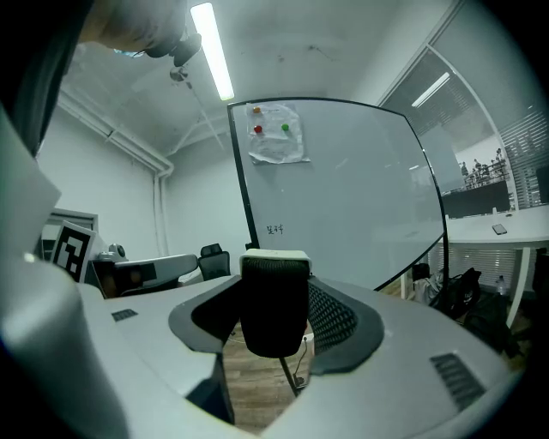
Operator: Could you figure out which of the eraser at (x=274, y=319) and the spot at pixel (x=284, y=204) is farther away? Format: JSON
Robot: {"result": "spot at pixel (x=284, y=204)"}
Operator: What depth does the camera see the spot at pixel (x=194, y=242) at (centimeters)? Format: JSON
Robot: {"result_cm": 216.7}
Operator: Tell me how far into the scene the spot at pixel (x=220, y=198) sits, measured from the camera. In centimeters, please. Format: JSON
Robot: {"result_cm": 231.0}
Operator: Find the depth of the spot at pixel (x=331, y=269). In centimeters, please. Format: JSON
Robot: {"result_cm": 39.7}
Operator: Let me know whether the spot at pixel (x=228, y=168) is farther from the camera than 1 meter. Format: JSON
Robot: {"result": true}
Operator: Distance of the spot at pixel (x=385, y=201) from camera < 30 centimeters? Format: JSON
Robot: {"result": false}
